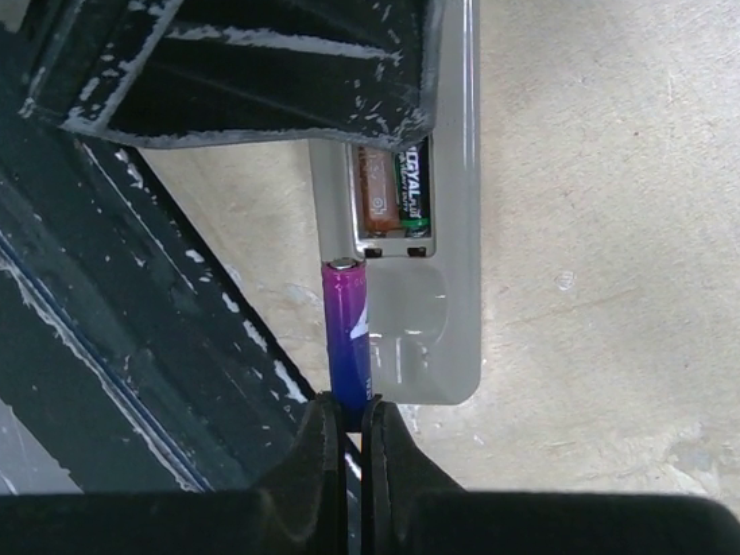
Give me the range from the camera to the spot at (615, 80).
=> approx. 0.167 m
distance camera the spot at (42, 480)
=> approx. 0.242 m
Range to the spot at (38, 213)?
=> approx. 0.206 m
